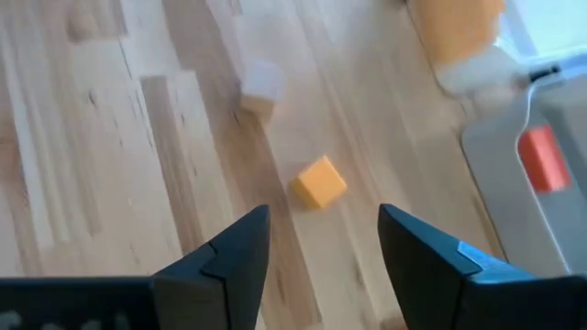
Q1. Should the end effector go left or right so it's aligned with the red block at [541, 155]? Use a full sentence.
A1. With respect to the fingers, the red block at [541, 155] is located on the right.

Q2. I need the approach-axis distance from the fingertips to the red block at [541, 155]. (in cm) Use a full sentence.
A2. Counting only the direction the gripper points, the red block at [541, 155] is ahead of the jaw tips by 17.4 cm.

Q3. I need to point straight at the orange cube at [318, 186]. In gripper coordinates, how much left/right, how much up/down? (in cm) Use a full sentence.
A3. Aligning the claw with the orange cube at [318, 186] in the end effector's frame takes 0.4 cm right and 3.9 cm down.

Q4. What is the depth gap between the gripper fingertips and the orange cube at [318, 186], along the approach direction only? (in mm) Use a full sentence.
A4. The along-axis distance from the fingertips to the orange cube at [318, 186] works out to 113 mm.

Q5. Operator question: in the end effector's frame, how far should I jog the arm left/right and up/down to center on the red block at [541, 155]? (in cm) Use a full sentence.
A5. The in-plane displacement from the gripper axis to the red block at [541, 155] amounts to 22.2 cm right and 3.4 cm down.

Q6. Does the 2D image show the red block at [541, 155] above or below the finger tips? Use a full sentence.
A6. The red block at [541, 155] appears above the finger tips in the 2D image.

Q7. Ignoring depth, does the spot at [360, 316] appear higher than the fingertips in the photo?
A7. No.

